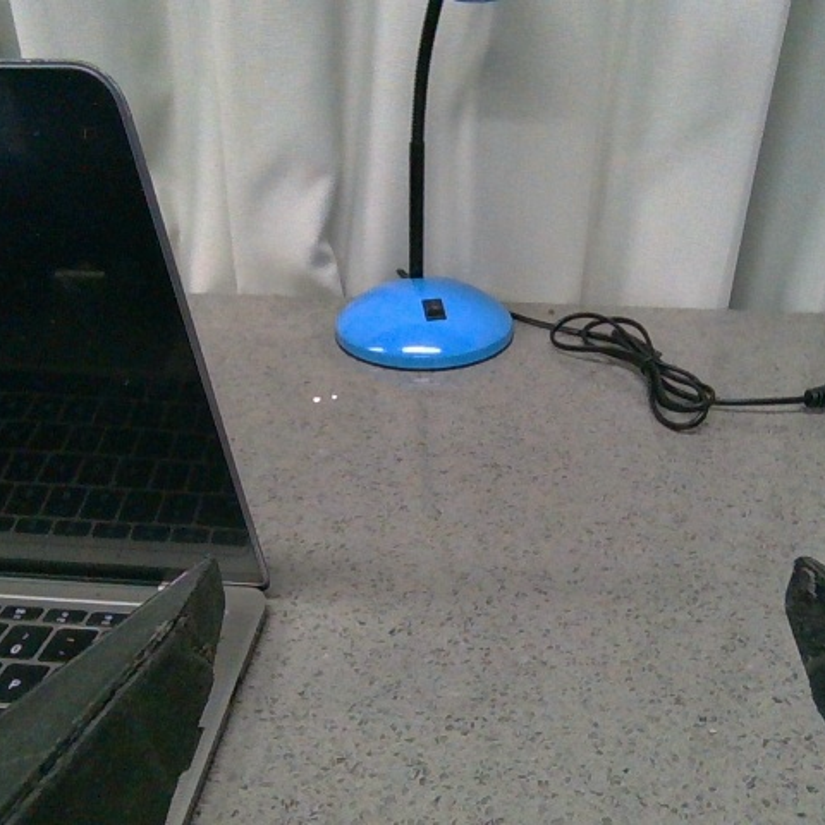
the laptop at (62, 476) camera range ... 27.0 cm
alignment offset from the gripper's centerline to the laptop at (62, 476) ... left by 15.6 cm and down by 8.5 cm
